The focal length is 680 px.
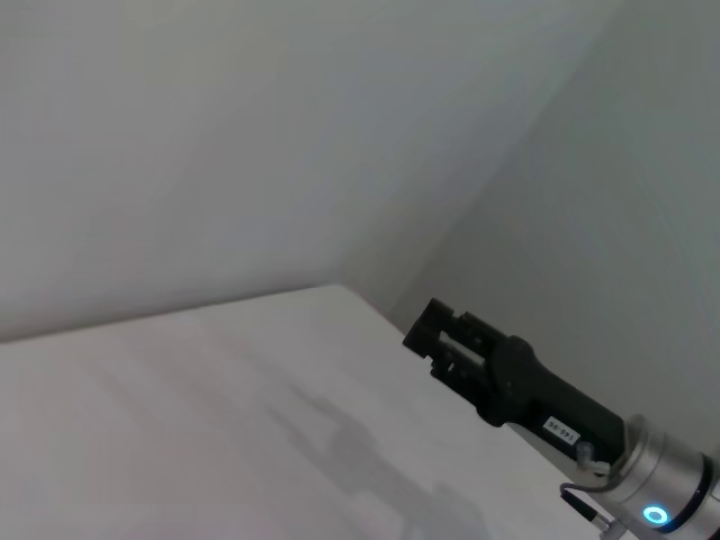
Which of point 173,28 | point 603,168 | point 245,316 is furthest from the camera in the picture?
point 603,168

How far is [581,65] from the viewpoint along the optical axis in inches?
33.05

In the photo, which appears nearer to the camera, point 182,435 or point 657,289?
point 182,435

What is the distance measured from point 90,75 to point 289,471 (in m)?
0.28

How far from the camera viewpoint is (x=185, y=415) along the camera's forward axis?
1.485 feet

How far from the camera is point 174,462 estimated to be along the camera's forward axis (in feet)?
1.35

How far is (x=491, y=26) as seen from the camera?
2.008 feet

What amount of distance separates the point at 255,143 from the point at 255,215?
82 mm

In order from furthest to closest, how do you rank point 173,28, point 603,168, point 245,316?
point 603,168 > point 245,316 > point 173,28

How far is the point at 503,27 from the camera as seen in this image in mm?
630

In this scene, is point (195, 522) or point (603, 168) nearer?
point (195, 522)

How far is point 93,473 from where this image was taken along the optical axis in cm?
37.3

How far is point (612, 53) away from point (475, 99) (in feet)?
0.78

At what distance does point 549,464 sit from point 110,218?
502 mm

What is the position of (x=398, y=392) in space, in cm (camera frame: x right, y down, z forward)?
(4.4, 11.3, 64.7)

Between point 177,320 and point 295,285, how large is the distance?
177 mm

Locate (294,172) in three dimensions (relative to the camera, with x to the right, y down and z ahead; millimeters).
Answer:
(-47, -81, 550)

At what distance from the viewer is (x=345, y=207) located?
65.9 cm

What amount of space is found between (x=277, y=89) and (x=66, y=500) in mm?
279

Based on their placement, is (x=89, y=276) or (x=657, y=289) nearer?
(x=89, y=276)

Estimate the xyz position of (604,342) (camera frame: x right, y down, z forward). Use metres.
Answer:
(0.319, 0.088, 0.874)

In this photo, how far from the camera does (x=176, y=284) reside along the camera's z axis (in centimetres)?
53.8

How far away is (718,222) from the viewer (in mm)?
789
